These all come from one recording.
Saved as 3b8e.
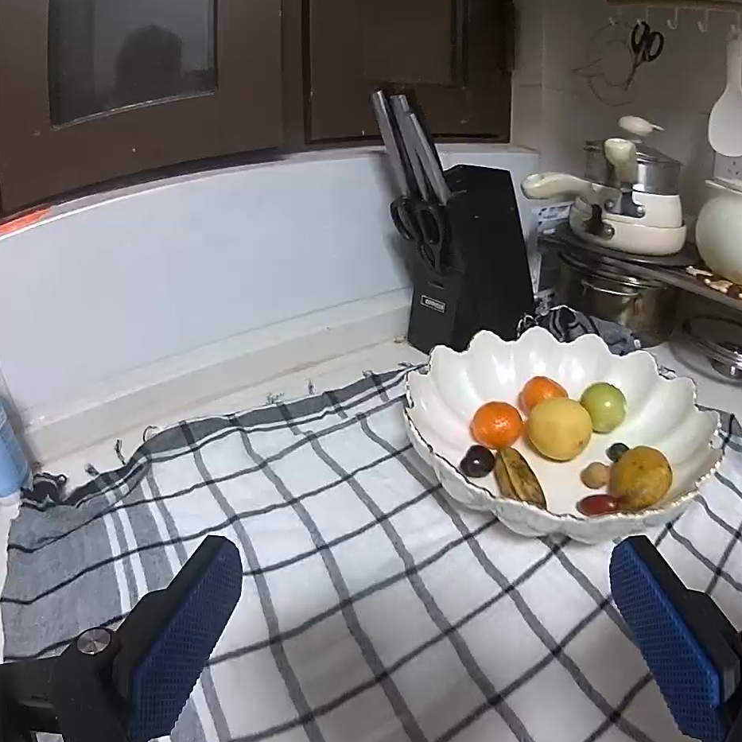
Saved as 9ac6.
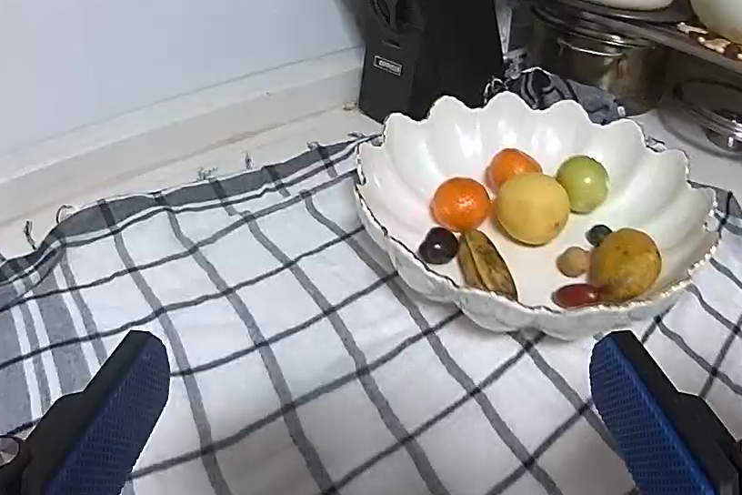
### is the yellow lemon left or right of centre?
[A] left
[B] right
B

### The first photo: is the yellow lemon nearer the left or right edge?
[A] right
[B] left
A

